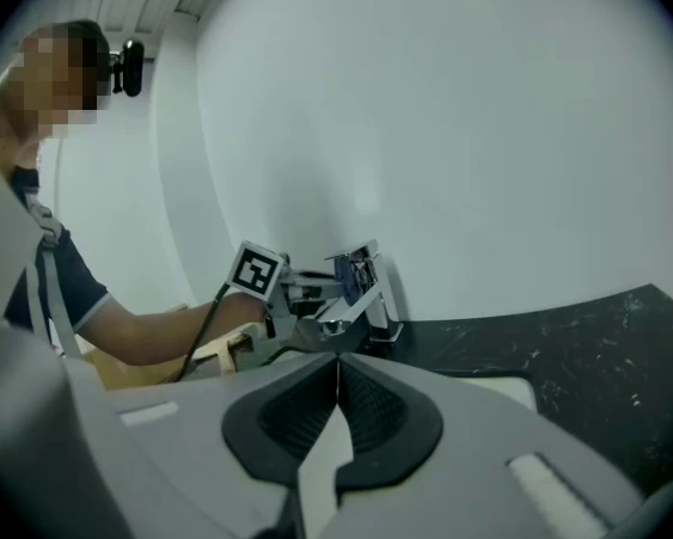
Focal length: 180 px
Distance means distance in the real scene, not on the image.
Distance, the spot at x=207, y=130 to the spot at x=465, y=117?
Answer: Around 85.4 cm.
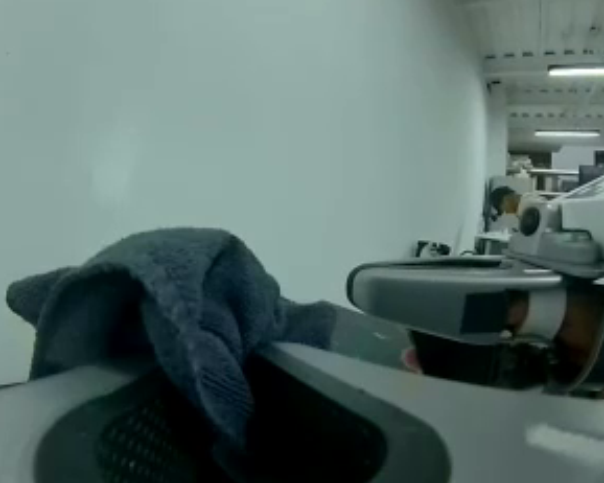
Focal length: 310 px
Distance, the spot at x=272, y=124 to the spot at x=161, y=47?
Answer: Around 24.4 cm.
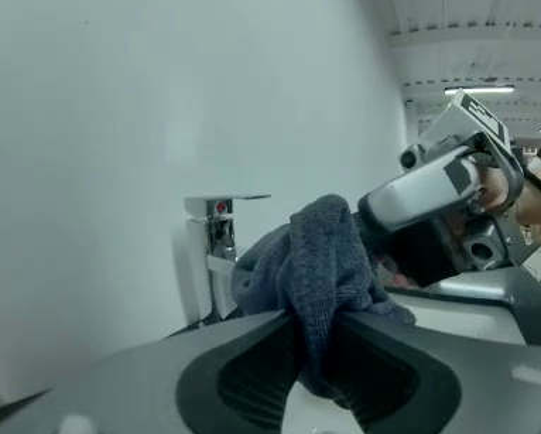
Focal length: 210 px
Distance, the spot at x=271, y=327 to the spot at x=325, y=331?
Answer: Around 2.4 cm.
